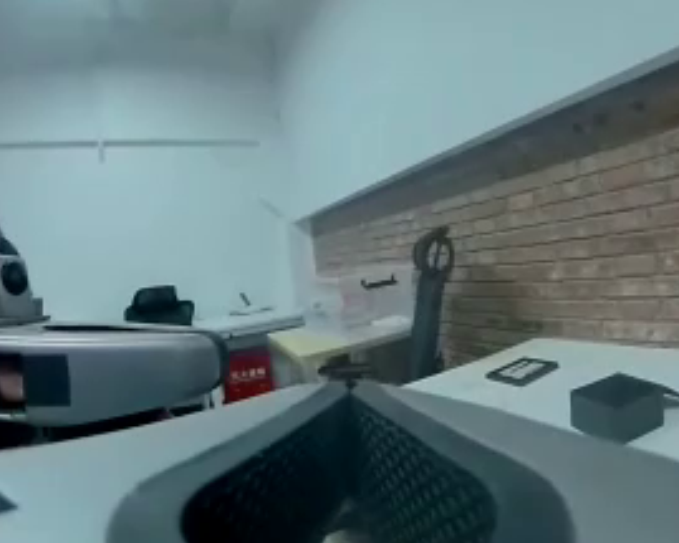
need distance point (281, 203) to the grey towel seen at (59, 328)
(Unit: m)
No grey towel in view, so I can't say.
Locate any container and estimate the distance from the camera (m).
(629, 402), 0.49m
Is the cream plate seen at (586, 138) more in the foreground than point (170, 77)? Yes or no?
I can't tell, because I don't see any cream plate.
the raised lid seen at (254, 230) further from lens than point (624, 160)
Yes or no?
I can't tell, because I don't see any raised lid.
